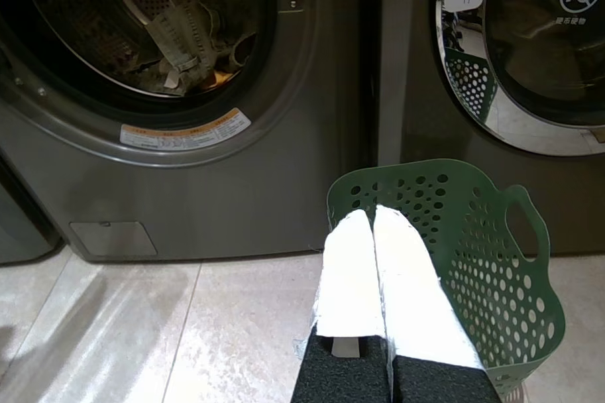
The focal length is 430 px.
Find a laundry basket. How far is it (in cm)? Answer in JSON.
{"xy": [442, 193], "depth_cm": 80.4}
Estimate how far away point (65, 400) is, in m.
0.807
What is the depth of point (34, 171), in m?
0.818
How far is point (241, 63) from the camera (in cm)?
80.3
